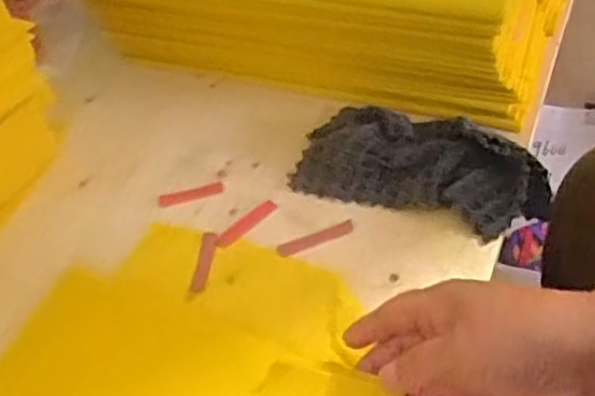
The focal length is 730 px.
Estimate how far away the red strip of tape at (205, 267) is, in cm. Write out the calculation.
Opposite edges: (212, 232), (196, 294)
Real size ≈ 4.3 cm
Size in the image = √((212 - 196)² + (294 - 232)²) = 64 px
Distance = focal length × real size / size in the image = 730 × 4.3 / 64 = 49.0 cm
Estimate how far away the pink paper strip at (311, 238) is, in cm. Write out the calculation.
Opposite edges: (277, 253), (353, 224)
Real size ≈ 5.7 cm
Size in the image = √((353 - 277)² + (253 - 224)²) = 81 px
Distance = focal length × real size / size in the image = 730 × 5.7 / 81 = 51.4 cm
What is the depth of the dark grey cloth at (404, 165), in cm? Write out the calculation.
Opposite edges: (307, 135), (551, 201)
Real size ≈ 18.7 cm
Size in the image = √((551 - 307)² + (201 - 135)²) = 253 px
Distance = focal length × real size / size in the image = 730 × 18.7 / 253 = 54.0 cm
